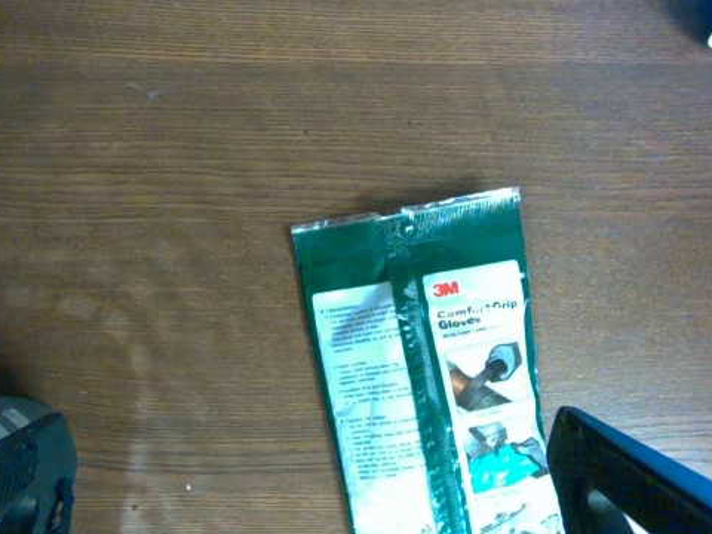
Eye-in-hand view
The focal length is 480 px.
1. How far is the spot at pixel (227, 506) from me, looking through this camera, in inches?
11.9 inches
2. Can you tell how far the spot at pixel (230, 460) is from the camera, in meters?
0.303 meters
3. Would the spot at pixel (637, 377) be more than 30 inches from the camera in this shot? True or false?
false
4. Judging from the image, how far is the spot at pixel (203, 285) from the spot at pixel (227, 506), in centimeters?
14.3 centimeters
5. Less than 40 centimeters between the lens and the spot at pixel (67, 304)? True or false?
true
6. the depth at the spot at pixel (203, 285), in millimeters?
306 millimeters
